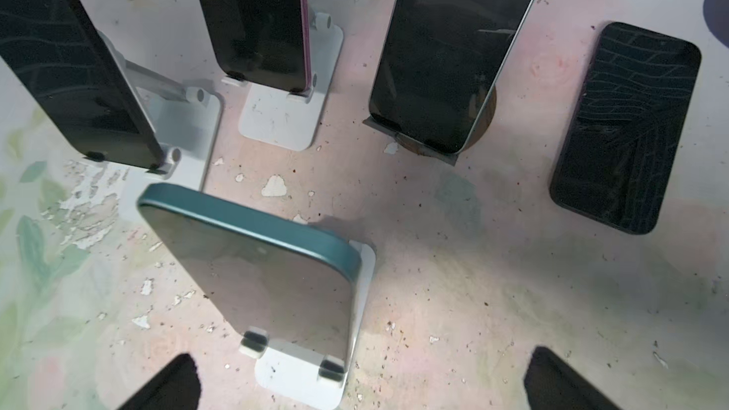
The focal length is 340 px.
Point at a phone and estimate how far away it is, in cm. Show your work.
Position in the image: (612, 171)
Edges: (598, 221), (653, 32)
Span in the image = sqrt((653 - 598)**2 + (221 - 32)**2) = 197 px
Actual span ~ 14.8 cm
Depth = focal length * actual span / span in the image = 340 * 14.8 / 197 = 25.5 cm
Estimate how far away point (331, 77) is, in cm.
29.1
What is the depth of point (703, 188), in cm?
24.6
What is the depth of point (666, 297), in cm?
23.4
